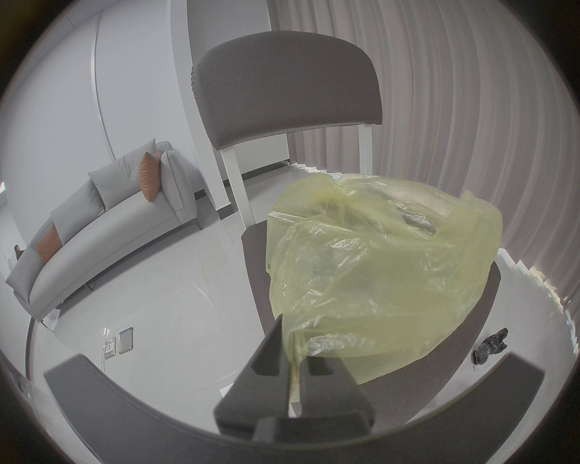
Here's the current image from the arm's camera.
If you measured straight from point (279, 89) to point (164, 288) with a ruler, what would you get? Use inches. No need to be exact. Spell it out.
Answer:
forty-one inches
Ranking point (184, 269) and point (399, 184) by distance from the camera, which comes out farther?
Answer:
point (184, 269)
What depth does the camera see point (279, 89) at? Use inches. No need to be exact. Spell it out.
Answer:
eight inches
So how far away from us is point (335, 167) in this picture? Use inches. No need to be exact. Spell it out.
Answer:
sixty-three inches
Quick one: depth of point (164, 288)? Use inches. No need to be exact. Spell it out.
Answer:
twenty-nine inches
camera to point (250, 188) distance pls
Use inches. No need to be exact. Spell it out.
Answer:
sixty-five inches
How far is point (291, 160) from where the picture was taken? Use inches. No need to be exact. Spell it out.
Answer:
eighty-four inches
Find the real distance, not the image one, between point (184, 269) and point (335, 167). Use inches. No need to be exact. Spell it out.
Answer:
sixty-five inches
